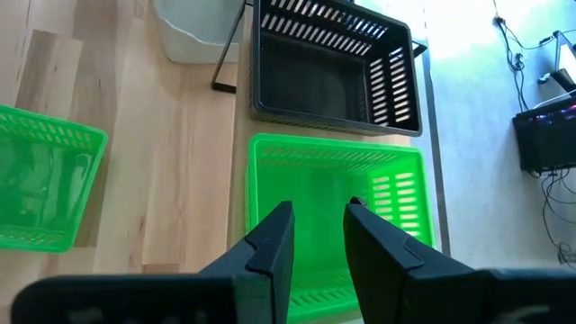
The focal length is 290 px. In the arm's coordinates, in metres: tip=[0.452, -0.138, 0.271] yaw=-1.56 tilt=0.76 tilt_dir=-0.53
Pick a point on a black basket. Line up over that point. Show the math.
Black basket: pixel (335, 76)
Going straight down, the gripper lands at: (231, 227)
Gap right in the picture ≈ 0.098 m
Gap up in the picture ≈ 0.156 m
Picture right, in the arm's axes = (cos(yaw), sin(yaw)) = (cos(-1.56), sin(-1.56)) = (0.011, -1.000)
Picture up, in the arm's axes = (-sin(yaw), cos(yaw)) = (1.000, 0.011)
Move = gap right × picture right + gap up × picture up = 0.098 × (0.011, -1.000) + 0.156 × (1.000, 0.011) = (0.157, -0.096) m
Goal = tip + move = (0.452, -0.138) + (0.157, -0.096) = (0.609, -0.234) m
Length of the move = √(0.157² + (-0.096)²) = 0.184 m
Lined up before the move (within 0.02 m)? 0.184 ≥ 0.02, so no
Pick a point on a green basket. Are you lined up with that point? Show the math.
Green basket: pixel (52, 148)
Going straight down, the gripper lands at: (231, 227)
Gap right in the picture ≈ -0.157 m
Gap up in the picture ≈ 0.082 m
Picture right, in the arm's axes = (cos(yaw), sin(yaw)) = (cos(-1.56), sin(-1.56)) = (0.011, -1.000)
Picture up, in the arm's axes = (-sin(yaw), cos(yaw)) = (1.000, 0.011)
Move = gap right × picture right + gap up × picture up = -0.157 × (0.011, -1.000) + 0.082 × (1.000, 0.011) = (0.080, 0.158) m
Goal = tip + move = (0.452, -0.138) + (0.080, 0.158) = (0.532, 0.020) m
Length of the move = √(0.080² + 0.158²) = 0.177 m
Lined up (within 0.02 m)? 0.177 ≥ 0.02, so no
